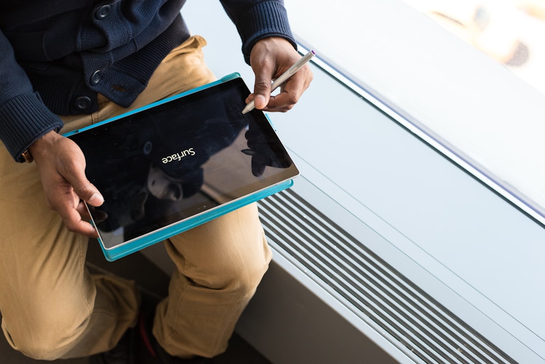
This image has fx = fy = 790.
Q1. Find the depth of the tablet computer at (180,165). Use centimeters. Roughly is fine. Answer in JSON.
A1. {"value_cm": 113}

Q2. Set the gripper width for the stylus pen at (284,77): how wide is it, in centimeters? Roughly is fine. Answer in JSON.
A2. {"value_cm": 1}

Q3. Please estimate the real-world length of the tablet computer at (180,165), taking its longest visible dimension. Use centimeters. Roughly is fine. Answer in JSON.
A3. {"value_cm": 28}

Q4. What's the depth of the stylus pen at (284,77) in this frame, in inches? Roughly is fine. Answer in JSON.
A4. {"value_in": 44}

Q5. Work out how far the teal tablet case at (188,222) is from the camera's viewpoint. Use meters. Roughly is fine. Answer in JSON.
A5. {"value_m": 1.10}

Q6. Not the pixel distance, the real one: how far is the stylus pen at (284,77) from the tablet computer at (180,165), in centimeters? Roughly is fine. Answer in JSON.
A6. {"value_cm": 19}

